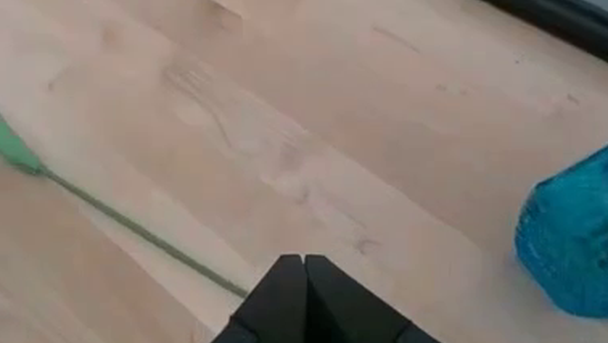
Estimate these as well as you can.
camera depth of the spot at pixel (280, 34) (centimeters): 39.5
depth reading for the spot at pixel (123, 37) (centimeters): 40.4
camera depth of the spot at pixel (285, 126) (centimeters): 36.3
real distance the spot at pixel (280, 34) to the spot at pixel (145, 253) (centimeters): 18.9
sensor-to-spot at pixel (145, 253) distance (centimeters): 33.0
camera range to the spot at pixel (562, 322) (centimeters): 30.2
